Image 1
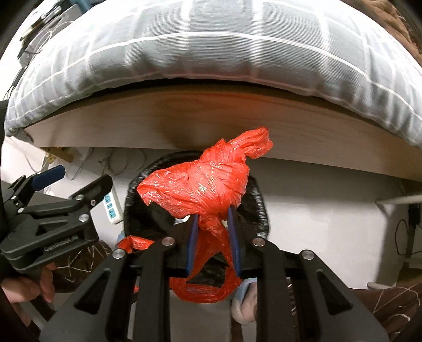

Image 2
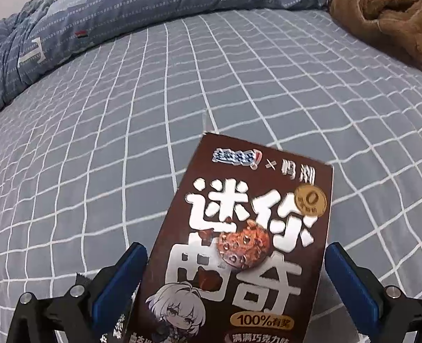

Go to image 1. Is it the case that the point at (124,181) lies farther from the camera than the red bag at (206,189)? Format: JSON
{"result": true}
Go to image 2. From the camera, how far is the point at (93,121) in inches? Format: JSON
{"result_in": 11.1}
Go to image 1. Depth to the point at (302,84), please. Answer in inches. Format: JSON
{"result_in": 3.9}
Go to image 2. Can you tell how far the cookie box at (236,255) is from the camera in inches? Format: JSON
{"result_in": 4.0}
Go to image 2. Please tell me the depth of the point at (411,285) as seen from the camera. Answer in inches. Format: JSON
{"result_in": 3.9}
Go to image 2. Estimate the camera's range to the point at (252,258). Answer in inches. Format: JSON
{"result_in": 3.9}
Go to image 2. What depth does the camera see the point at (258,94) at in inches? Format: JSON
{"result_in": 9.9}
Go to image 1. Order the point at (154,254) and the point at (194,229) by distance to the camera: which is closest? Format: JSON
{"result": "point at (154,254)"}
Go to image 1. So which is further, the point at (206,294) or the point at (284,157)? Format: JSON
{"result": "point at (284,157)"}
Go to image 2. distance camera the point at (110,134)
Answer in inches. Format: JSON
{"result_in": 9.9}
